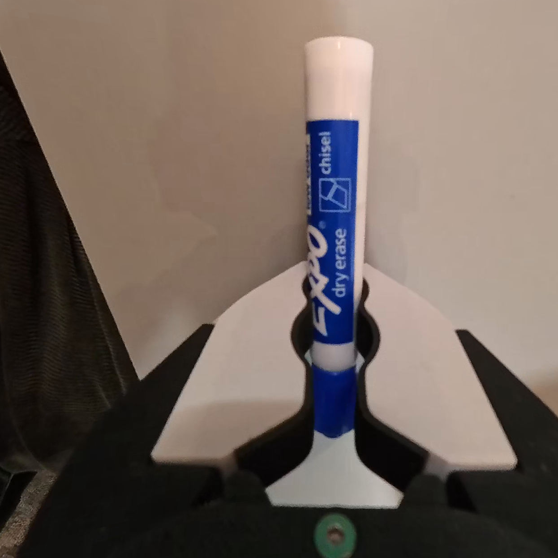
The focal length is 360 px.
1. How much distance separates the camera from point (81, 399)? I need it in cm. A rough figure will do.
Close to 25 centimetres.
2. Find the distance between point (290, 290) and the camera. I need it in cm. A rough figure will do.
About 11 centimetres from the camera.
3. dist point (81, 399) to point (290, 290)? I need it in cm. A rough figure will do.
~20 centimetres
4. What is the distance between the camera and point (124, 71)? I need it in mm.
137 millimetres, roughly.
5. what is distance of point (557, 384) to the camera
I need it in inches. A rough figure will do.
About 6 inches.
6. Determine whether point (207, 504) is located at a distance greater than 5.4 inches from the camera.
nope
